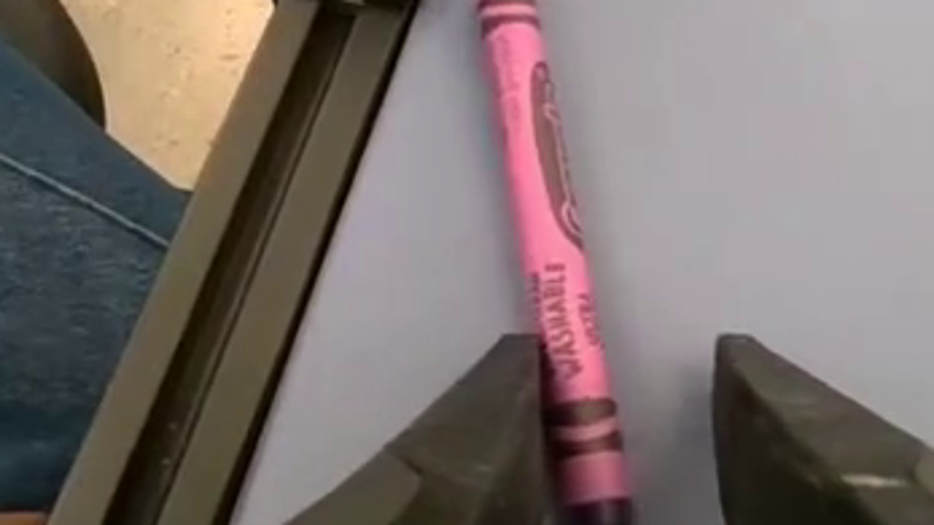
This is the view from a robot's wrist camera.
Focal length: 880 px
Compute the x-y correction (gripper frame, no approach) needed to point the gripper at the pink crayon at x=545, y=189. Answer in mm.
10 millimetres to the left and 22 millimetres up
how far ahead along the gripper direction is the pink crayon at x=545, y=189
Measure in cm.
approx. 1.4 centimetres
